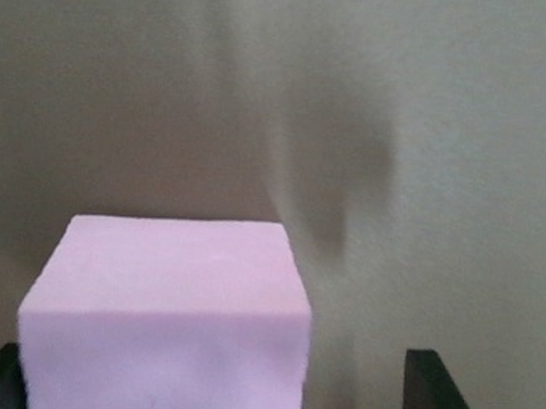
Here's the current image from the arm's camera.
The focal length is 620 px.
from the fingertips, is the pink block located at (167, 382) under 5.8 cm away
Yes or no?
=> yes
